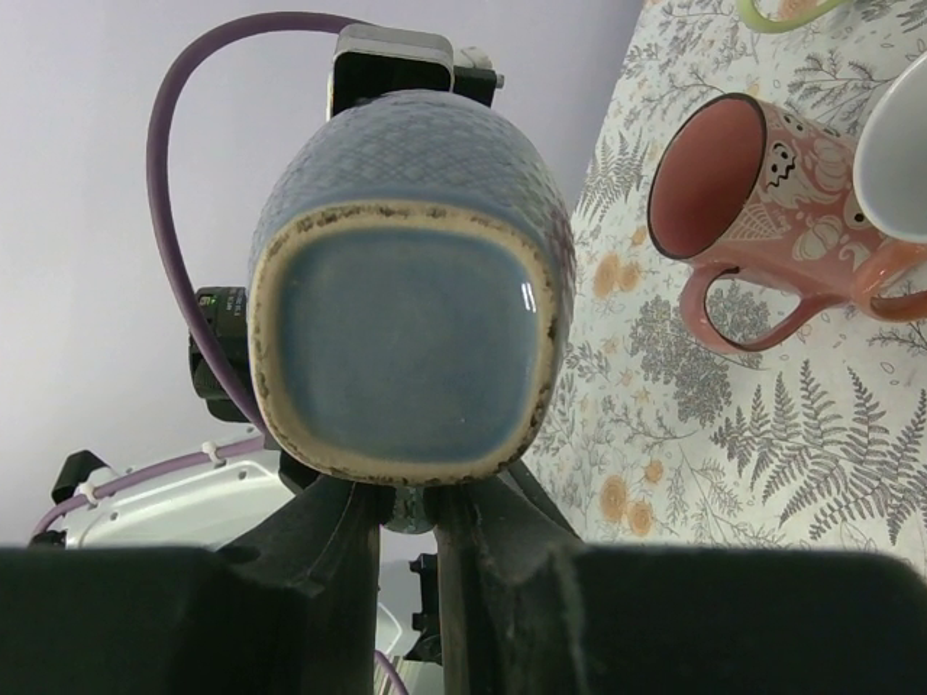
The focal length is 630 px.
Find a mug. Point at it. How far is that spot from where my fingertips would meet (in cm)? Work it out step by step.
Where the fingertips would meet: at (409, 432), depth ≈ 14.9 cm
Mug: at (413, 254), depth ≈ 8.2 cm
Ahead = object depth - fingertip depth = 8.2 - 14.9 = -6.7 cm
Right of the fingertips ≈ 0.1 cm
Down from the fingertips ≈ -3.1 cm
Distance = √(ahead² + right² + down²) = √((-6.7)² + 0.1² + (-3.1)²) = 7.4 cm
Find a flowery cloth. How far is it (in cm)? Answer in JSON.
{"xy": [835, 442], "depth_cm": 35.0}
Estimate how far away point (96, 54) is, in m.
0.625
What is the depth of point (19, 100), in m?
0.625
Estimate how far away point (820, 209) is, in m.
0.297
